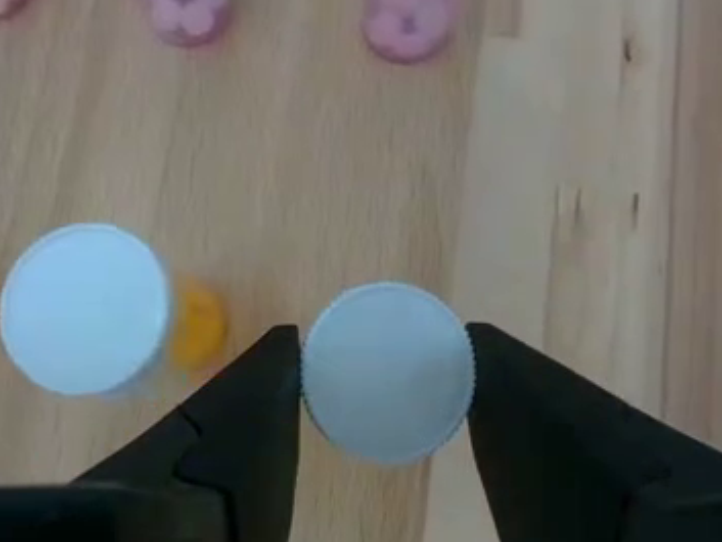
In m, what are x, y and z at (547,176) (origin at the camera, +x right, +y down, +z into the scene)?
(0.087, -0.044, 0.315)

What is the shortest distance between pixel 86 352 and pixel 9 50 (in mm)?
110

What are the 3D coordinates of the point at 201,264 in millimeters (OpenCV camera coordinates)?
(-39, -2, 159)

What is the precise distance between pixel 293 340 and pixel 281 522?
2.6 cm

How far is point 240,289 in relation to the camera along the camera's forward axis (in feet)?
0.520

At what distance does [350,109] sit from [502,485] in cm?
10.3

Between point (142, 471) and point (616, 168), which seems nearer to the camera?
point (142, 471)

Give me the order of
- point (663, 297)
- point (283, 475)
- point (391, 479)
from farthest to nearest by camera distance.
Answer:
point (663, 297)
point (391, 479)
point (283, 475)

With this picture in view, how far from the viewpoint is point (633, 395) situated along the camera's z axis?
305 mm

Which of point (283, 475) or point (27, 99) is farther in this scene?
point (27, 99)

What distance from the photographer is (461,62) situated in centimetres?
16.7

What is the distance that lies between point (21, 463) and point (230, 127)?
94 mm

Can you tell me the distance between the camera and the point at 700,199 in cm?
31.6

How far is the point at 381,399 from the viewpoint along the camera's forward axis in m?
0.095

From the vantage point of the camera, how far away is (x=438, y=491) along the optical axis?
11.71 inches

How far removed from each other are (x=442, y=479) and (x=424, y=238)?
0.170 meters

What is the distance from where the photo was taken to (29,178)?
6.31 inches

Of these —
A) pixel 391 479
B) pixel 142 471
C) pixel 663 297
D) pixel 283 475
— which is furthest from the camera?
pixel 663 297

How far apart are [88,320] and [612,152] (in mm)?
279

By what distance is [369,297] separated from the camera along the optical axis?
0.322 feet

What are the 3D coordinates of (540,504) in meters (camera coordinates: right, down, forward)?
(0.021, 0.027, 0.080)

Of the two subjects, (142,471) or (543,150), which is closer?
(142,471)

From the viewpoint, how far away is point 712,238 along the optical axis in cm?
31.4
